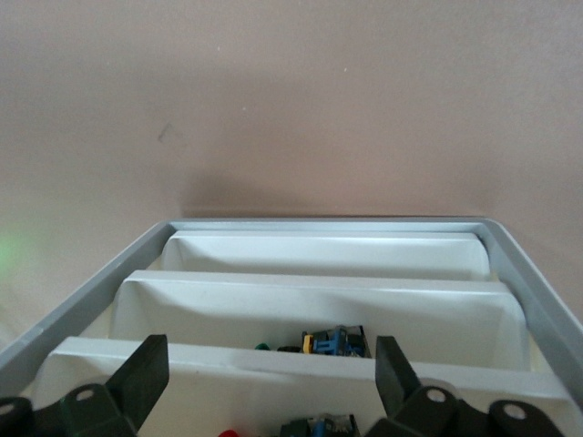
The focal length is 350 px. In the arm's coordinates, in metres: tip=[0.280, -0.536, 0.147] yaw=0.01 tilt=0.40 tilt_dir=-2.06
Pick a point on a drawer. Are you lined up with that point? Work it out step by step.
Drawer: at (322, 289)
Where the gripper would land: (315, 226)
Gap right in the picture ≈ 0.015 m
Gap up in the picture ≈ -0.007 m
Picture right, in the arm's axes = (cos(yaw), sin(yaw)) = (cos(0.01), sin(0.01)) = (1.000, 0.010)
Picture up, in the arm's axes = (-sin(yaw), cos(yaw)) = (-0.010, 1.000)
Move = gap right × picture right + gap up × picture up = 0.015 × (1.000, 0.010) + (-0.007) × (-0.010, 1.000) = (0.015, -0.007) m
Goal = tip + move = (0.280, -0.536) + (0.015, -0.007) = (0.295, -0.543) m
Distance to move = √(0.015² + (-0.007)²) = 0.017 m
Lined up (within 0.02 m)? 0.017 < 0.02, so yes
